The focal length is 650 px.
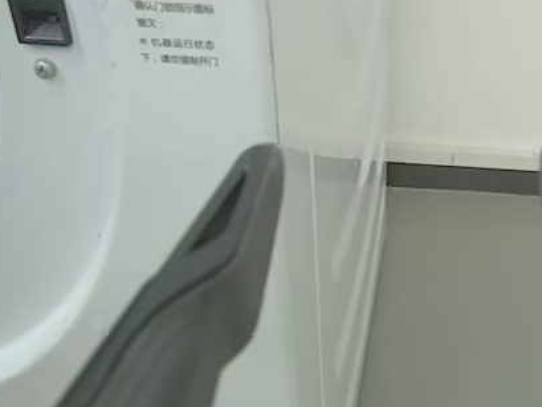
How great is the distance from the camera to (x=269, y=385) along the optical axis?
1.172 ft

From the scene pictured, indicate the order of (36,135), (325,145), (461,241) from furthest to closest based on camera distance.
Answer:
(461,241)
(325,145)
(36,135)

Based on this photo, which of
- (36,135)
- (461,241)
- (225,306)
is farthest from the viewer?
(461,241)

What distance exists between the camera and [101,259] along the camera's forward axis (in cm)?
32.8

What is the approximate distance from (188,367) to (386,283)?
773mm

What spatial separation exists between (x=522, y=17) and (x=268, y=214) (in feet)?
2.672

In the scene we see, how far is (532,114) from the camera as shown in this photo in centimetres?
88.2

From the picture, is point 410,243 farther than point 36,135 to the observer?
Yes

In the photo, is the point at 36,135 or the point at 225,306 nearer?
the point at 225,306

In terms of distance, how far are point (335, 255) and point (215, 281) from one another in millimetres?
362

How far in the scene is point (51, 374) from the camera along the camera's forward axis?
1.270 feet

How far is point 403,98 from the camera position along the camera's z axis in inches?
36.50

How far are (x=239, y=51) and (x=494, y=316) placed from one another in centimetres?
61.6

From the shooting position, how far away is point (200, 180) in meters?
0.286

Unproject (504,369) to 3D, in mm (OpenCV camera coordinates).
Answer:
(252, 181, 699)

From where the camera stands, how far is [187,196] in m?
0.293

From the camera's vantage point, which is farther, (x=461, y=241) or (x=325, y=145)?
(x=461, y=241)

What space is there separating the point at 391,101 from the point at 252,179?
2.821 ft

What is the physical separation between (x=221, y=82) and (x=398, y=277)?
0.626 metres

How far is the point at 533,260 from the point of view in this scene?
0.831 metres

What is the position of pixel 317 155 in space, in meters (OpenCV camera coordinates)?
(0.024, -0.025, 0.344)

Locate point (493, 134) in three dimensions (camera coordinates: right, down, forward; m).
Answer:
(0.324, -0.099, 0.917)

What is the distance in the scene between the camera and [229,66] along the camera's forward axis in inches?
9.85
